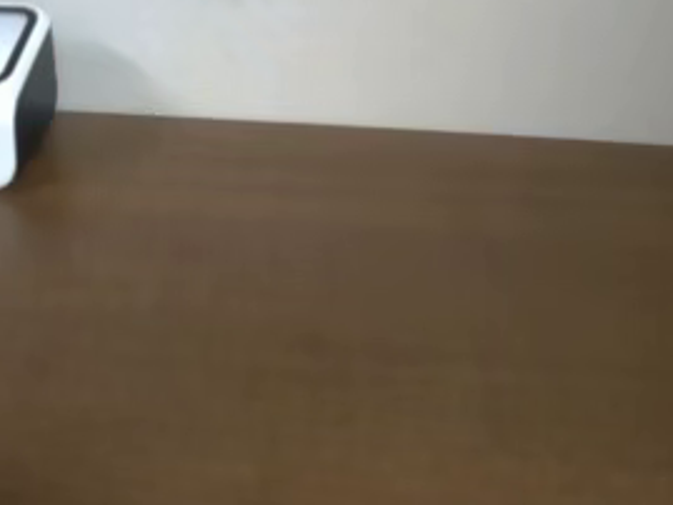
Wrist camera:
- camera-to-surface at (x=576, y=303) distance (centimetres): 44.7
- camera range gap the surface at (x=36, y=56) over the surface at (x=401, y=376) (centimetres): 13.6
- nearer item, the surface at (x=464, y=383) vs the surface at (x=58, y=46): surface at (x=464, y=383)
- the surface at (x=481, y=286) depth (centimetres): 45.4
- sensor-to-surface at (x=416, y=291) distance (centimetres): 44.8
